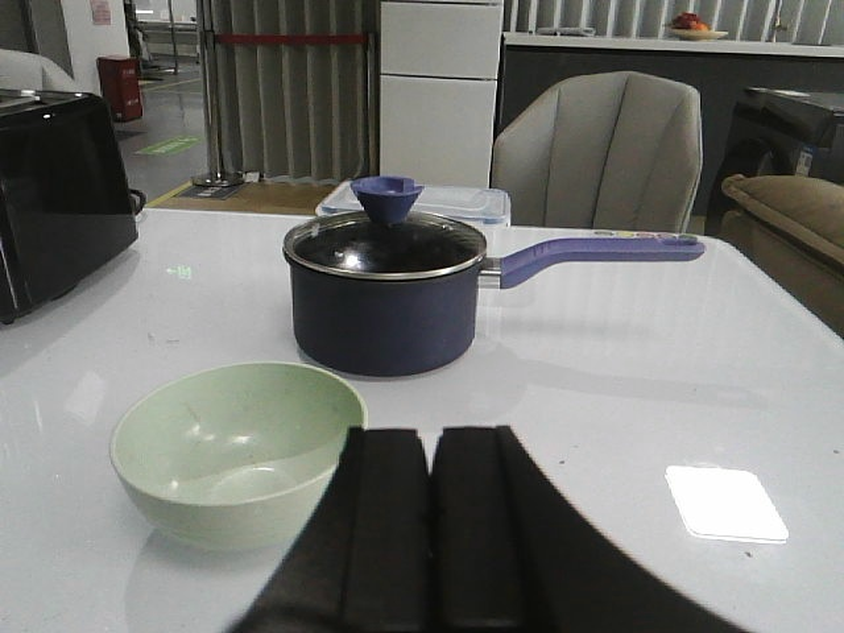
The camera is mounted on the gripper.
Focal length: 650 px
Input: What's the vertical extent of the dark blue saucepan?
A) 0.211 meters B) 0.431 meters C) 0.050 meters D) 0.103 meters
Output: D
